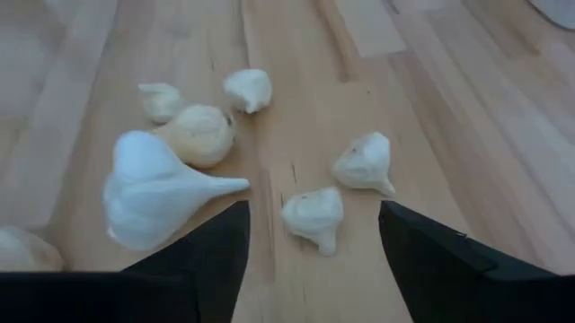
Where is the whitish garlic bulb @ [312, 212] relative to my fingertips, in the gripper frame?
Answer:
Right: 0.1 cm; down: 2.2 cm; forward: 3.8 cm
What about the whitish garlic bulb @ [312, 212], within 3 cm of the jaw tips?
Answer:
No
